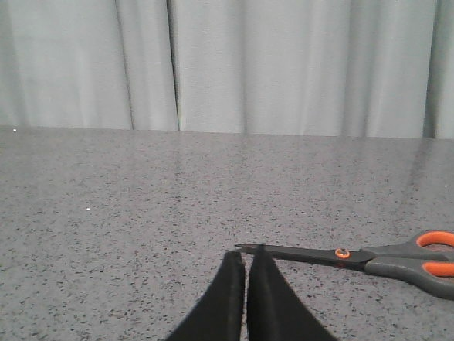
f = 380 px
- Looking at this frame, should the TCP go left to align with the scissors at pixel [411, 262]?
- Nope.
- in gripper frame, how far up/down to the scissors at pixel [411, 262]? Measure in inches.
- The gripper should go 3.5 in down.
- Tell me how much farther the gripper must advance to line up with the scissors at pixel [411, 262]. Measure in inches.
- 5.4 in ahead.
